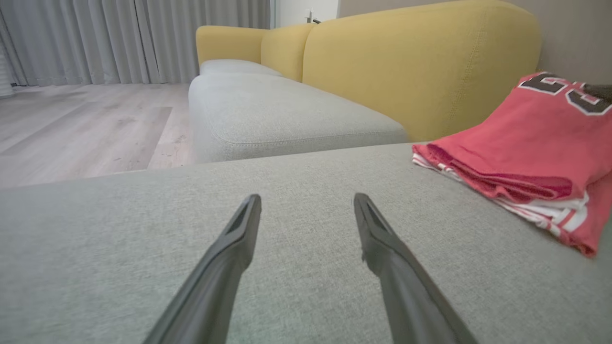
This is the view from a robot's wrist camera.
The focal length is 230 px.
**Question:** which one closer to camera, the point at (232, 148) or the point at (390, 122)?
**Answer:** point at (232, 148)

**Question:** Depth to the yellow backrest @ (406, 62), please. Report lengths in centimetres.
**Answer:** 70.2

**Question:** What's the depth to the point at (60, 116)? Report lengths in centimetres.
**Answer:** 154.2

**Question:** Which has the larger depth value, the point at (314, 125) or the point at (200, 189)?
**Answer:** point at (314, 125)

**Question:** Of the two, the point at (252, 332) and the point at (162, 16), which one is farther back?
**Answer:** point at (162, 16)

